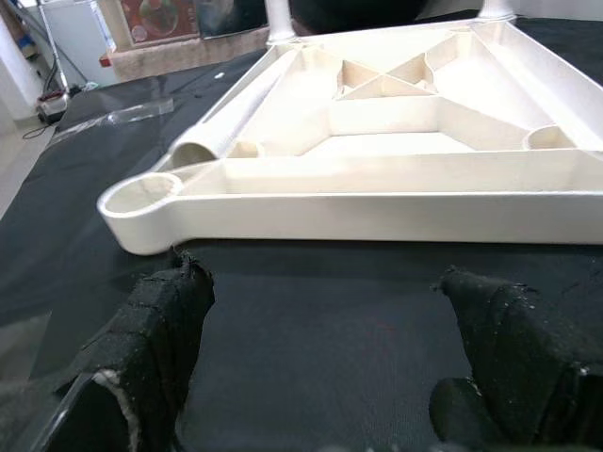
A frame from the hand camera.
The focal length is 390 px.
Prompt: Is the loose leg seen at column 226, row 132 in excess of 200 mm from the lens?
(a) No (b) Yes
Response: (b) Yes

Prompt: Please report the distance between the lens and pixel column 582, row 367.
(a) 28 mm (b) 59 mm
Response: (b) 59 mm

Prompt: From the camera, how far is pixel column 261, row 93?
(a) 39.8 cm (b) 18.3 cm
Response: (a) 39.8 cm

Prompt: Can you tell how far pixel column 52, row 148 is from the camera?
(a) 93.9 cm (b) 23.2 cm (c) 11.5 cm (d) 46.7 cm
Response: (d) 46.7 cm

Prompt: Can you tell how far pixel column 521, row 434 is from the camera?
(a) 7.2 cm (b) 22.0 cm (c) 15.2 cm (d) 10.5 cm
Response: (a) 7.2 cm

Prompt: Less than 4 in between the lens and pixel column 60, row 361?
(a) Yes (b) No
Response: (b) No

